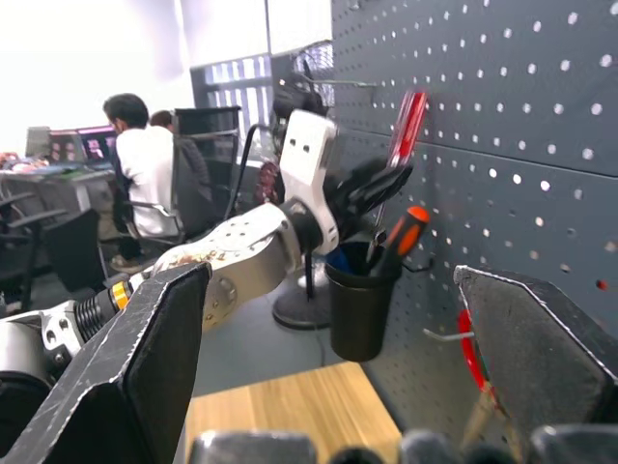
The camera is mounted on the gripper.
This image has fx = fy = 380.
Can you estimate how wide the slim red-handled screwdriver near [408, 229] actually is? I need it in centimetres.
2.3
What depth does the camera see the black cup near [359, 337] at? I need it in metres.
0.382
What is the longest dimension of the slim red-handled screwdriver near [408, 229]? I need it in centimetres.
7.5
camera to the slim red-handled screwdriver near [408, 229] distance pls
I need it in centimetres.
35.0
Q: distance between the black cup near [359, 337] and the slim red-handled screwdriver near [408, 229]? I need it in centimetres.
12.0
